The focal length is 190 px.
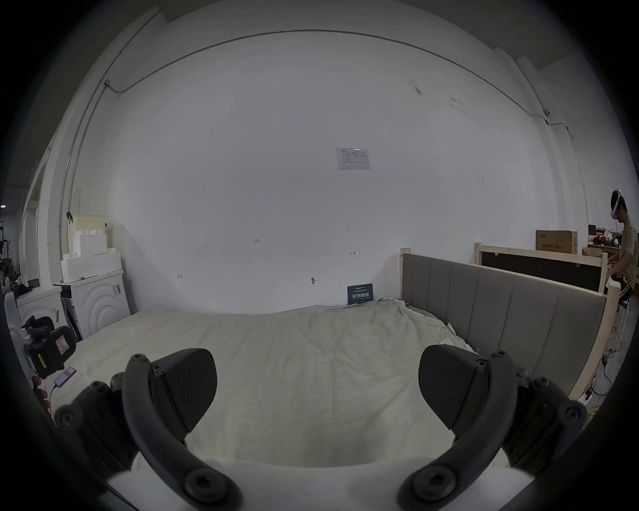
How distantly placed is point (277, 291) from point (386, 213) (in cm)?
88.2

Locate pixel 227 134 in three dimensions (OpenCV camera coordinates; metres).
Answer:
(-0.646, -0.852, 1.046)

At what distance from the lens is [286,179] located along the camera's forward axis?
3.694ft

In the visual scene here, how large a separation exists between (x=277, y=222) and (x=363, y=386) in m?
0.987

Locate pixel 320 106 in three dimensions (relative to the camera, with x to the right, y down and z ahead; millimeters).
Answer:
(5, -1078, 1088)

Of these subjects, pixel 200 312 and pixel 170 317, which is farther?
pixel 200 312

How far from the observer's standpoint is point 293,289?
1.191 meters

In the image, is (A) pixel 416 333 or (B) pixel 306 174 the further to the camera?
(B) pixel 306 174

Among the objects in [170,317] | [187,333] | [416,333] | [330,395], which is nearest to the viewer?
[330,395]

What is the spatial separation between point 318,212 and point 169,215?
1087 mm

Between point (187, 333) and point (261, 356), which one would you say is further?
point (187, 333)

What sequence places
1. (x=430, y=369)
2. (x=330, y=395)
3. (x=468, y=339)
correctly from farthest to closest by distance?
(x=468, y=339)
(x=330, y=395)
(x=430, y=369)

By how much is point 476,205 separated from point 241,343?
6.545 ft

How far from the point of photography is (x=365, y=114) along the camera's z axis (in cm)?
111.9

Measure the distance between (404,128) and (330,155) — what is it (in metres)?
0.665

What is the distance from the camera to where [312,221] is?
1166mm

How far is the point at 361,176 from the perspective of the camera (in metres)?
1.166

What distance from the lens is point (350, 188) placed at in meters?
1.168

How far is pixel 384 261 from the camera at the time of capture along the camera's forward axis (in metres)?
1.228

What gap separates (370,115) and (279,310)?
1543 millimetres

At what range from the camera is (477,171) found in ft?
4.037

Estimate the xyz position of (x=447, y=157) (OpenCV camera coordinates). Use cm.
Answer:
(105.8, -81.8, 119.7)

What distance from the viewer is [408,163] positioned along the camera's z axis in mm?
1180
